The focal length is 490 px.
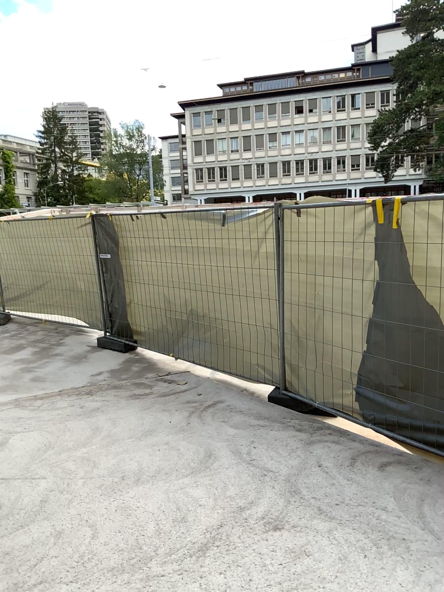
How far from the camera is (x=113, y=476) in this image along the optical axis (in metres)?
3.30

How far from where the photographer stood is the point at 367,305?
412 centimetres

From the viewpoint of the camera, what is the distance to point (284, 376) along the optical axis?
4.91 meters

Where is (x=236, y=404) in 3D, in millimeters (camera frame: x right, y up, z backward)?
(124, -1054, -4703)

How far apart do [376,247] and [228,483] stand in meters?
2.02

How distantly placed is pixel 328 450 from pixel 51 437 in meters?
2.26

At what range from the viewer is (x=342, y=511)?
274cm

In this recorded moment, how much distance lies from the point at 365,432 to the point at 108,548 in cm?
221

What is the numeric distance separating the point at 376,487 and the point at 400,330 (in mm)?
1235

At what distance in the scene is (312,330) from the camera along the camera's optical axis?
15.1ft

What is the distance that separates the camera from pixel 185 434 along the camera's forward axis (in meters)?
3.98

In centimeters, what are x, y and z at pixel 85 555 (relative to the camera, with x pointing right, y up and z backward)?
(-68, -130, -246)

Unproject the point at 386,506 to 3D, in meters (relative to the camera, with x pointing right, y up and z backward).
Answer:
(0.92, -1.19, -2.76)

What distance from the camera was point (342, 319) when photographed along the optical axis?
4.33 metres

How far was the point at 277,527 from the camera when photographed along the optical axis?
8.61 feet

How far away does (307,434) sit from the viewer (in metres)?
3.87

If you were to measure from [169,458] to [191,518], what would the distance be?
0.84 m
